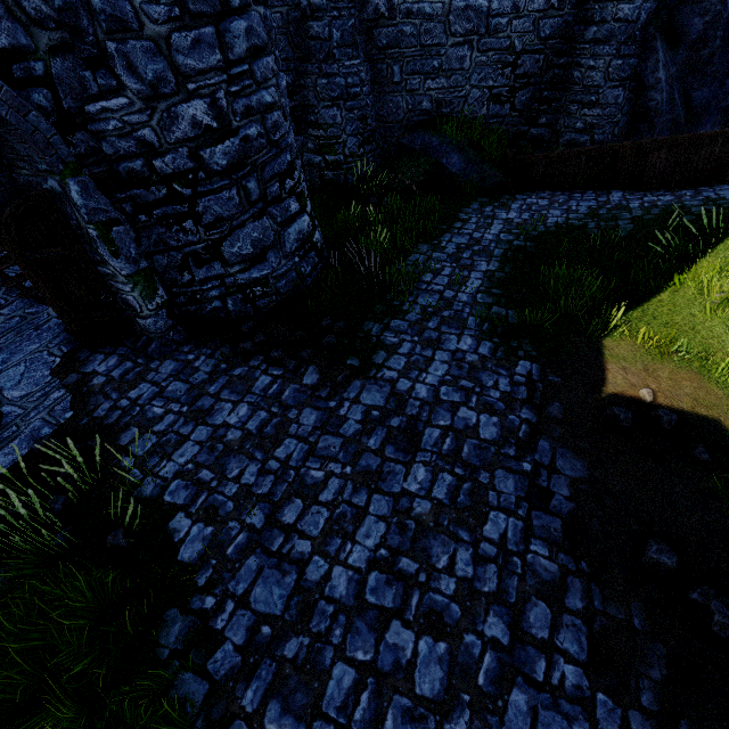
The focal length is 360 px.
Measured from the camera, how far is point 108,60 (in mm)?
4562

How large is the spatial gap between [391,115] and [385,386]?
35.1 feet

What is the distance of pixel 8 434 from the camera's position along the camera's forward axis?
5.34 m

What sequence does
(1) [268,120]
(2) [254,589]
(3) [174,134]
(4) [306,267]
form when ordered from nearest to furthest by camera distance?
(2) [254,589] → (3) [174,134] → (1) [268,120] → (4) [306,267]

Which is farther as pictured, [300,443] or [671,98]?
[671,98]

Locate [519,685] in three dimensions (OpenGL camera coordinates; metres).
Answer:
(1.34, -2.76, -3.14)

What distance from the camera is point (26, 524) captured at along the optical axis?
4.40 metres

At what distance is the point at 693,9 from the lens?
33.3ft

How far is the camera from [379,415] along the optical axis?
5219 mm

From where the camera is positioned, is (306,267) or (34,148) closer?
(34,148)

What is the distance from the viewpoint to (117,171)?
17.0 ft

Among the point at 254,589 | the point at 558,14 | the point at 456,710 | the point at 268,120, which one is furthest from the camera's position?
the point at 558,14

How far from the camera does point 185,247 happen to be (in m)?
6.16

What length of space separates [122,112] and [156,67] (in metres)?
0.71

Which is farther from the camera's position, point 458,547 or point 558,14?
point 558,14

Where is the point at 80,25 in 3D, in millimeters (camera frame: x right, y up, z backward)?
(-3356, 4002, -4305)

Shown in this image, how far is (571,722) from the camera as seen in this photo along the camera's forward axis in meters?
2.97

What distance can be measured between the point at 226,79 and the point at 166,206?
2027 millimetres

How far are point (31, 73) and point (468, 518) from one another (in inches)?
278

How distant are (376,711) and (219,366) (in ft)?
16.2

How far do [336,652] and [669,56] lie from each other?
16164 millimetres

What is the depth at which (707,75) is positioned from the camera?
10.8 m

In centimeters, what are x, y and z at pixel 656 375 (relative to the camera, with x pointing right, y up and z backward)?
(456, -17, -569)
